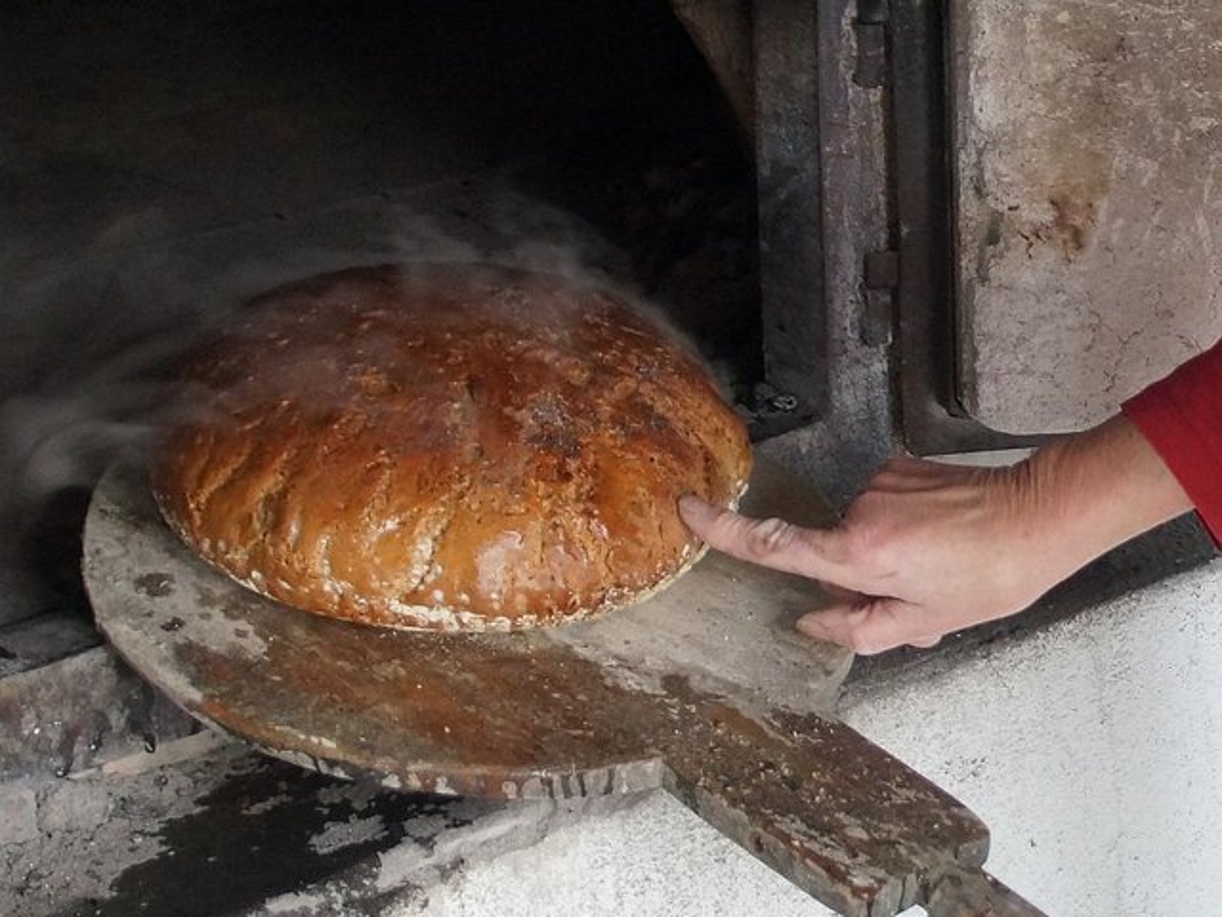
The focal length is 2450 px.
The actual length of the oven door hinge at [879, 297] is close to 0.2 ft.
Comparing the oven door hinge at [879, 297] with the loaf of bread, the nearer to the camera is the loaf of bread.
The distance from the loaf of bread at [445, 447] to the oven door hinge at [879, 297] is 1.3 ft.
